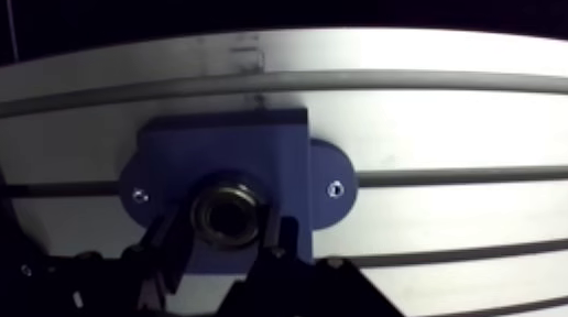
1. Depth to the surface at [497, 68], please. Answer in millimetres.
Approximately 182 mm.
2. From the camera, how far is the surface at [461, 68]? Answer in millimetres.
Approximately 183 mm.
3. How far is it from the surface at [497, 68] over to the surface at [509, 72]? Answer in millimetres.
Approximately 7 mm.
4. Please report the distance between the lens and the surface at [509, 72]. Answer in millimetres.
Approximately 182 mm.
